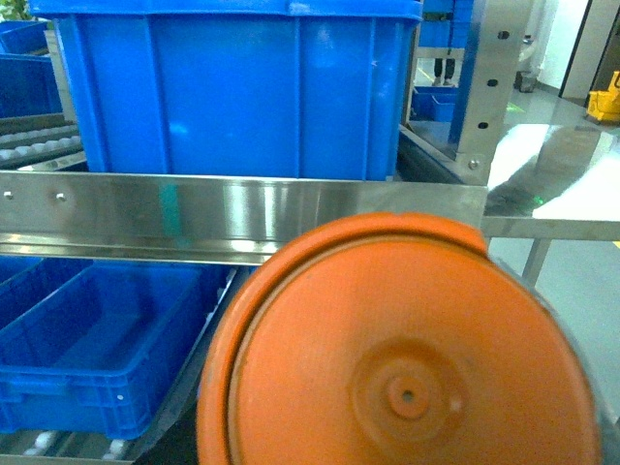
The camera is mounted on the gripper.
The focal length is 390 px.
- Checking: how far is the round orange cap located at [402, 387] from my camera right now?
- 8.5 centimeters.
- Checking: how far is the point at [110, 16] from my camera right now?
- 34.2 centimeters.
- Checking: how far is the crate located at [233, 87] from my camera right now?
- 35.9 centimeters.
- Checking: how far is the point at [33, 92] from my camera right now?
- 111.2 centimeters.
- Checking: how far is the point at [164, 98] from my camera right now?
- 36.8 centimeters.
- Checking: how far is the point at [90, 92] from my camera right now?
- 36.7 centimeters.
